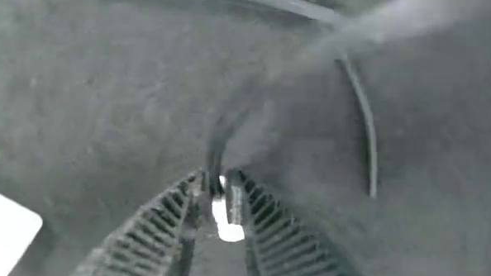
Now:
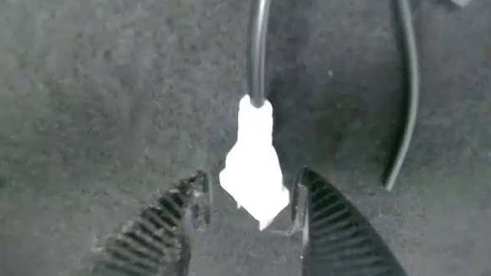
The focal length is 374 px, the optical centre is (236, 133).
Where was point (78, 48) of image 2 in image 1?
[117, 116]
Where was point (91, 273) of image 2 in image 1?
on the gripper
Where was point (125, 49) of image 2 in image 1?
[150, 112]
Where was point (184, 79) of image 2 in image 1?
[196, 127]
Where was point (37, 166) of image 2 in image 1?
[86, 219]
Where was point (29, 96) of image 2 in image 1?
[81, 159]
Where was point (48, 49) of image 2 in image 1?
[95, 120]
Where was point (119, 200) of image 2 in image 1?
hidden
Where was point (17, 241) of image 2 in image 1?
out of view
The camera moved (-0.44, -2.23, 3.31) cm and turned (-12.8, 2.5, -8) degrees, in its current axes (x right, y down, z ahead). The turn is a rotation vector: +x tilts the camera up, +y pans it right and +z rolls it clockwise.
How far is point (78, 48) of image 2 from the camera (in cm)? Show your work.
Match in image 1: (117, 116)
Lens distortion: small
With the camera's turn undone = (117, 116) rotated by (12.8, -2.5, 8) degrees = (103, 10)
Parallax in y = 10 - 48 = -38 px
Pixels from centre = 10 - 133 = -123 px
Depth = (focal length * move down - pixels from centre * move ahead) / parallax = (374 * (-2.23) - (-123) * 3.31) / (-38) = (-834.02 - (-407.13)) / (-38) = -426.89 / (-38) = 11.2 cm
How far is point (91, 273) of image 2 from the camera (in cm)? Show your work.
Match in image 1: it moves with the camera, so can't triangulate
Estimated depth ~ 8.6 cm
